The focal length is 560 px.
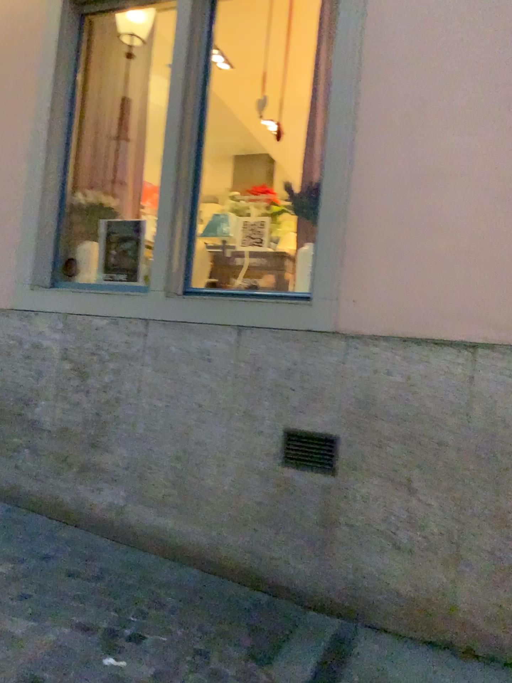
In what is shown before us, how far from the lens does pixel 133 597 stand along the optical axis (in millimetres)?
2668

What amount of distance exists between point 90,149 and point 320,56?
1.79 m

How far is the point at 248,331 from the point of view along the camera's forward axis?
3141mm

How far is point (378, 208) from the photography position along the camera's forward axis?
116 inches

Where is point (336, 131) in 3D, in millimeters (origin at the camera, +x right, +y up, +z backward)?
(439, 1100, -3051)

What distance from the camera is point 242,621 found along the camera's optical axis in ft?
8.56

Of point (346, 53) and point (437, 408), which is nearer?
point (437, 408)

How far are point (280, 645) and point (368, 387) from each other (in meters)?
1.25

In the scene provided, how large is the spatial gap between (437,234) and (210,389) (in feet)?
4.81

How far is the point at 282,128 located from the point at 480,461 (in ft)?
8.06

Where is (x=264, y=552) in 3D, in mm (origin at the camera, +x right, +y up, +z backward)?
(48, -1153, -2980)

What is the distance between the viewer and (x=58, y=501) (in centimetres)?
350

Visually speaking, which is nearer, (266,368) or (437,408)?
(437,408)

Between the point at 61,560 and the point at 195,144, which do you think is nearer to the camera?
the point at 61,560

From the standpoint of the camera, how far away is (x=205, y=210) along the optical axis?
4.12 metres

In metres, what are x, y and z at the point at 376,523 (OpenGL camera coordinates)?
(0.60, -0.93, -2.78)

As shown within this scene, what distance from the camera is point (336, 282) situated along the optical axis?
9.80 ft

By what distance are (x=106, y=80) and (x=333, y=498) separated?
3440 mm

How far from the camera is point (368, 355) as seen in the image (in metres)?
2.88

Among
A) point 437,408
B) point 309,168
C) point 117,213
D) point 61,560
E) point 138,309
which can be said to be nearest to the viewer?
point 437,408

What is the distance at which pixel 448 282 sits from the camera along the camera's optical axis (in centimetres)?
278

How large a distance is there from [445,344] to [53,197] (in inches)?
109

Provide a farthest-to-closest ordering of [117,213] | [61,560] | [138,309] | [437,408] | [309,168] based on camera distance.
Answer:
[117,213] → [309,168] → [138,309] → [61,560] → [437,408]
